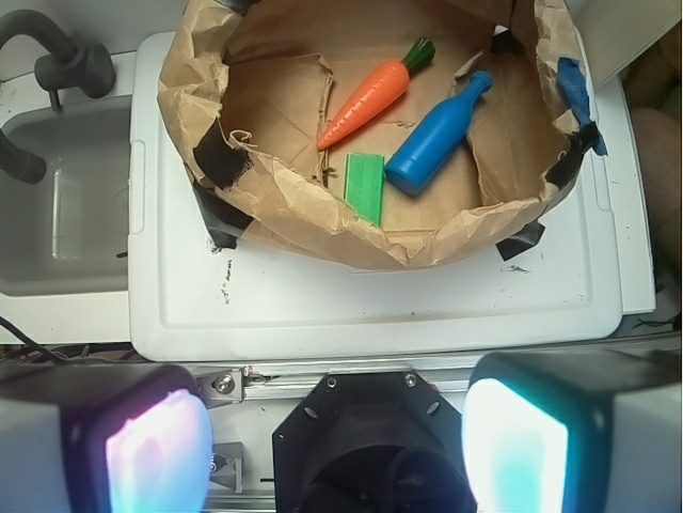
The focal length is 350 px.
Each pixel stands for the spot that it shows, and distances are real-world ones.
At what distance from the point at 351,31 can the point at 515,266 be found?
0.758ft

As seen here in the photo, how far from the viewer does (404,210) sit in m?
0.274

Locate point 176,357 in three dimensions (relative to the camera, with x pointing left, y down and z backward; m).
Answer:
(0.115, 0.074, -0.270)

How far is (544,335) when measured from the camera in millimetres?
266

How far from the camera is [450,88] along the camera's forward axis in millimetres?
280

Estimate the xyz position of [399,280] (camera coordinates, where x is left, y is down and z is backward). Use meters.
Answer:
(-0.058, 0.015, -0.272)

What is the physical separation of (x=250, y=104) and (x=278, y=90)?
2.6 cm

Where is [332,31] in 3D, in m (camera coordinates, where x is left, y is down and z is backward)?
(-0.007, -0.187, -0.278)

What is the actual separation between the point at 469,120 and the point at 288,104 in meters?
0.144

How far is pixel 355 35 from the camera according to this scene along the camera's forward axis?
0.923 ft

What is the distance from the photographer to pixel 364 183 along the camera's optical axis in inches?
10.56

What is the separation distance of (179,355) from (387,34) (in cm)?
30.8

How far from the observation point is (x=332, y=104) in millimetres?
289

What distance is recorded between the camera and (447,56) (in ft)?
0.938

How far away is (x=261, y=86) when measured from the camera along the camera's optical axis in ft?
0.942

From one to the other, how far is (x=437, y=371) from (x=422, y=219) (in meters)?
0.118

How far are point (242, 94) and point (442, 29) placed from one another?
0.173m

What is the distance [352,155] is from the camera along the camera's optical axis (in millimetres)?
271
